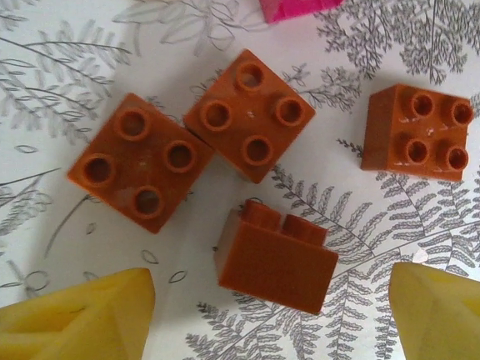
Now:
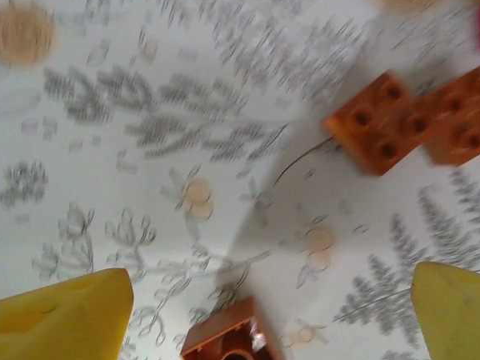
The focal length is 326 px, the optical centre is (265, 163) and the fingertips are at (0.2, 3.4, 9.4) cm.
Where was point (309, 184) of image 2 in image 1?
[94, 243]
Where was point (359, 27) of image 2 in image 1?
[106, 27]
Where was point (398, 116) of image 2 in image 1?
[153, 148]
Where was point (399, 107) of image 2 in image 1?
[152, 136]
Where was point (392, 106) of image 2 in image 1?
[139, 138]
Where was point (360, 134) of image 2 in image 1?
[104, 191]
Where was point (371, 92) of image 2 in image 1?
[108, 127]
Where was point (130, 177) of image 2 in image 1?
out of view
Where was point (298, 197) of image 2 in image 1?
[85, 263]
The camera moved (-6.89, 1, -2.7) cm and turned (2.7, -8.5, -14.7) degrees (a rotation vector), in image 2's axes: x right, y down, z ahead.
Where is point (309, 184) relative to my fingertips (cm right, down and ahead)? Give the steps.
In image 1: (94, 243)
Lens distortion: small
With the camera's turn undone = (94, 243) rotated by (-2.7, 8.5, 14.7) degrees = (135, 216)
Disparity in x = 135 - 309 = -174 px
Pixels from centre = 135 - 265 = -130 px
Depth = (focal length * move right - pixels from centre * move ahead) / disparity = (326 * (-6.89) - (-130) * (-2.7)) / (-174) = (-2246.14 - 351) / (-174) = -2597.14 / (-174) = 14.9 cm
Right of the camera = (x - centre x) * depth / focal length = (309 - 265) * 14.9 / 326 = 2.0 cm
Down from the camera = (y - centre y) * depth / focal length = (184 - 163) * 14.9 / 326 = 1.0 cm
From the fingertips = (right, down, depth) - fingertips = (2.0, 1.0, 14.9) - (0.2, 3.4, 9.4) = (1.8, -2.4, 5.5) cm
Between the fingers? no
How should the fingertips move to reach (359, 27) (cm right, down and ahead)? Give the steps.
In image 1: (106, 27)
Lens distortion: small
With the camera's turn undone = (106, 27) rotated by (-2.7, 8.5, 14.7) degrees = (198, 24)
Disparity in x = 198 - 359 = -161 px
Pixels from centre = 198 - 265 = -67 px
Depth = (focal length * move right - pixels from centre * move ahead) / disparity = (326 * (-6.89) - (-67) * (-2.7)) / (-161) = (-2246.14 - 180.9) / (-161) = -2427.04 / (-161) = 15.1 cm
Right of the camera = (x - centre x) * depth / focal length = (359 - 265) * 15.1 / 326 = 4.4 cm
Down from the camera = (y - centre y) * depth / focal length = (27 - 163) * 15.1 / 326 = -6.3 cm
From the fingertips = (right, down, depth) - fingertips = (4.4, -6.3, 15.1) - (0.2, 3.4, 9.4) = (4.2, -9.7, 5.7) cm
Between the fingers? no
